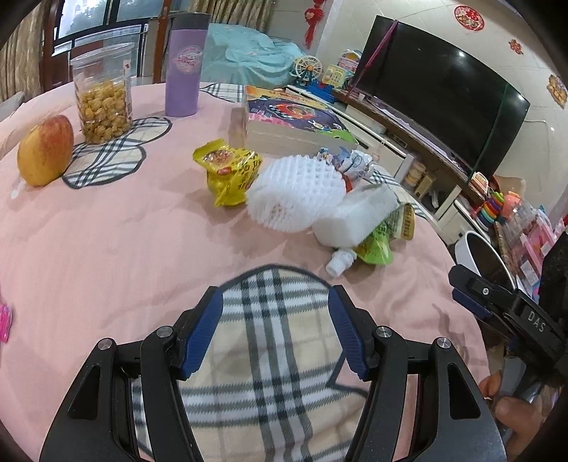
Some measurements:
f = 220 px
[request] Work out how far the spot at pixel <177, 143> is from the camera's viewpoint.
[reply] Approx. 25.9 cm.
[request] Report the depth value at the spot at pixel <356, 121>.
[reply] Approx. 125.9 cm.
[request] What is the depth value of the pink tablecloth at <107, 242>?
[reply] Approx. 14.3 cm.
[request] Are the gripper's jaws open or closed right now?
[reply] The gripper is open, with a wide gap between its two jaws.
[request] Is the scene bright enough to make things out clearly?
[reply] Yes, the room is brightly lit and the things on the table are easy to see.
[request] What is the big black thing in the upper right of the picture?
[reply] It's a flat-screen TV that appears to be switched off.
